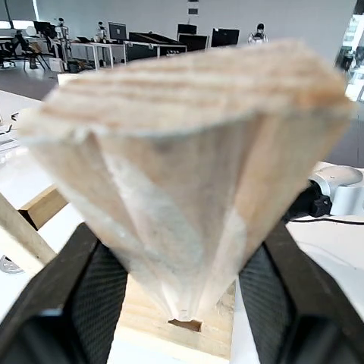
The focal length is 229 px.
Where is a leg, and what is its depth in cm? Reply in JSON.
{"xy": [190, 152], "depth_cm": 4.5}
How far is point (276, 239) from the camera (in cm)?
6.6
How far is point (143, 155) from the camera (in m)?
0.045
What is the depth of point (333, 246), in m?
0.377
